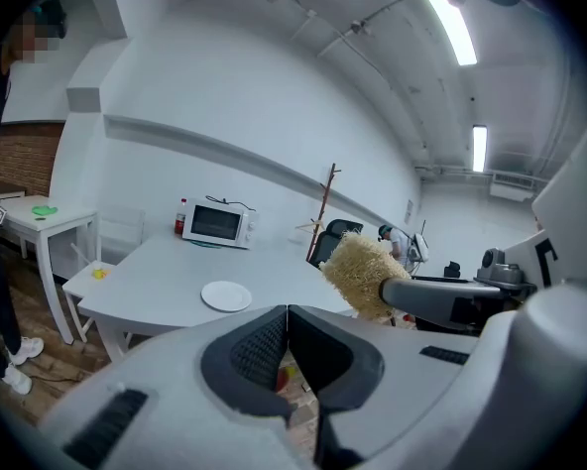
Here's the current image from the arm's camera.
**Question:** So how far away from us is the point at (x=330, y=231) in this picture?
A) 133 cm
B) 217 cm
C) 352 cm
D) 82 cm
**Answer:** A)

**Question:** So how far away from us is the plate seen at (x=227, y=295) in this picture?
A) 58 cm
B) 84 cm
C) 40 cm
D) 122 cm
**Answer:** C)

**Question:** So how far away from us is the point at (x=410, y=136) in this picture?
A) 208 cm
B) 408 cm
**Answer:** A)

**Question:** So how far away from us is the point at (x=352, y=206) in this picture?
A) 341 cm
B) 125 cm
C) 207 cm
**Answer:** C)

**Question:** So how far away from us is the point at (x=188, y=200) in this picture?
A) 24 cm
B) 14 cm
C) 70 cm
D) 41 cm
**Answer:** C)

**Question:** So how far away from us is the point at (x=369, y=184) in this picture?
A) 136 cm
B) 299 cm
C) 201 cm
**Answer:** C)

